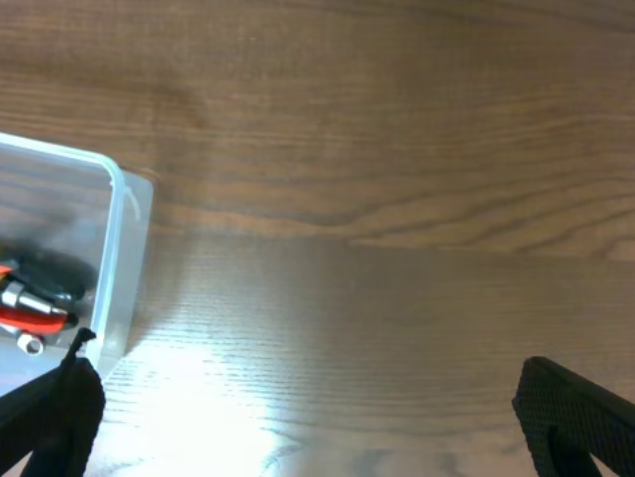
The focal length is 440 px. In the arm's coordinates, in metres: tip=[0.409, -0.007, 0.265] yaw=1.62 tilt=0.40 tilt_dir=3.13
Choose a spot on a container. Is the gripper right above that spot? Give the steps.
Container: at (39, 196)
Spot straight below the gripper: (299, 266)
Offset right in the image ≈ -0.219 m
Offset up in the image ≈ 0.060 m
Image right, in the arm's axes = (cos(yaw), sin(yaw)) = (cos(1.62), sin(1.62)) = (-0.049, 0.999)
Image up, in the arm's axes = (-sin(yaw), cos(yaw)) = (-0.999, -0.049)
Move = offset right × image right + offset up × image up = -0.219 × (-0.049, 0.999) + 0.060 × (-0.999, -0.049) = (-0.049, -0.222) m
New position = tip + move = (0.409, -0.007) + (-0.049, -0.222) = (0.360, -0.229) m
Distance to move = √((-0.049)² + (-0.222)²) = 0.227 m
Lined up (within 0.02 m)? 0.227 ≥ 0.02, so no
